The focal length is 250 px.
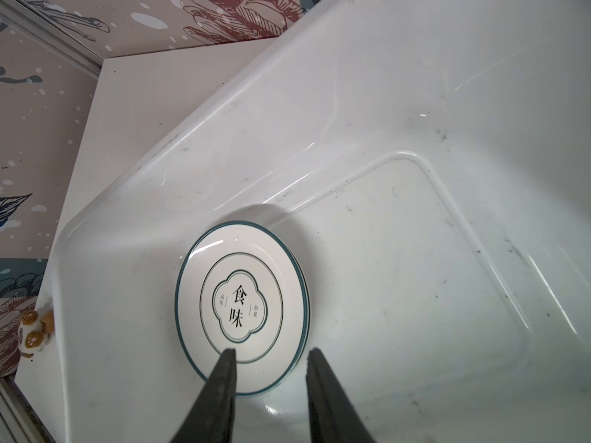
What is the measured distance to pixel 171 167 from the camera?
0.691ft

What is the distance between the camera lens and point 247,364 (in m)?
0.276

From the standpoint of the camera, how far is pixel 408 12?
16.0 cm

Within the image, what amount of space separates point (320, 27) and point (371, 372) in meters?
0.274

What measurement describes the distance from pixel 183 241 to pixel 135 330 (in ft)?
0.372

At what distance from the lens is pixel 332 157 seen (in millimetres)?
284

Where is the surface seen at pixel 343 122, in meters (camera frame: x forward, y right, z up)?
(0.250, 0.046, 0.091)

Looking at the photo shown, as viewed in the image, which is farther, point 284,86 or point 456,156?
point 456,156

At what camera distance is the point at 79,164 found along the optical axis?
511 millimetres

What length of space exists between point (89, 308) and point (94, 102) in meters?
0.498

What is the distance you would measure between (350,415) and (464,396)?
8.72 inches

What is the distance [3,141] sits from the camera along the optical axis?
1.494 ft

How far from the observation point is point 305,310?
9.98 inches

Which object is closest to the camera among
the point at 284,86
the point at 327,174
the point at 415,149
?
the point at 284,86

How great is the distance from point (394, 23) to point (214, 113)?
13.1cm

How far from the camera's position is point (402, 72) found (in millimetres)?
207

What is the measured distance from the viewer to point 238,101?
0.178 m

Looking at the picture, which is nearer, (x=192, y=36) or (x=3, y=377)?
(x=192, y=36)

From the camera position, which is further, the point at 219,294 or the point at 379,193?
the point at 219,294

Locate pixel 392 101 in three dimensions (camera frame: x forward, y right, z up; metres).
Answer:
(0.241, 0.089, 0.105)

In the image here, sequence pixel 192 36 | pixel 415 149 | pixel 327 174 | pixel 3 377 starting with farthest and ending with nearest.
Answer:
pixel 3 377, pixel 192 36, pixel 327 174, pixel 415 149

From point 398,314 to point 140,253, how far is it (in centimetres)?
30.4

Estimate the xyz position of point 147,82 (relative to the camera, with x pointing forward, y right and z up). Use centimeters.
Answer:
(45.2, -28.6, 25.1)
